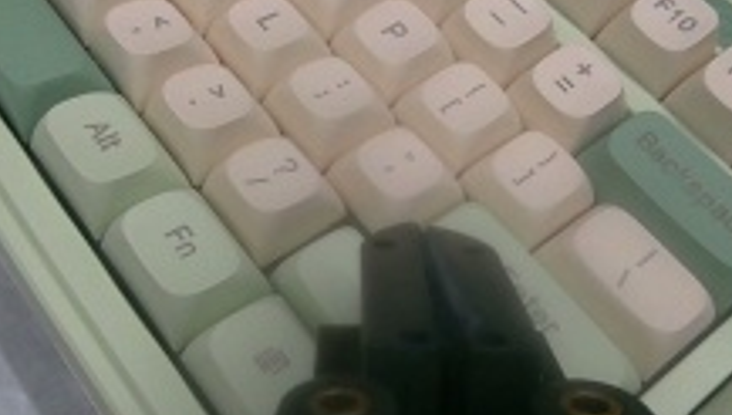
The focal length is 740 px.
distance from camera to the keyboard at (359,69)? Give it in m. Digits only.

0.138

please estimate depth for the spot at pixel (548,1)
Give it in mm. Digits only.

154

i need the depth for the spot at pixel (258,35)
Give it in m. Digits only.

0.135

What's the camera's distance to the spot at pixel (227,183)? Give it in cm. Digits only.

11.7

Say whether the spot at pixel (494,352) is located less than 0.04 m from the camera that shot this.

No

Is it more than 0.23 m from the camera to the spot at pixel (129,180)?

No

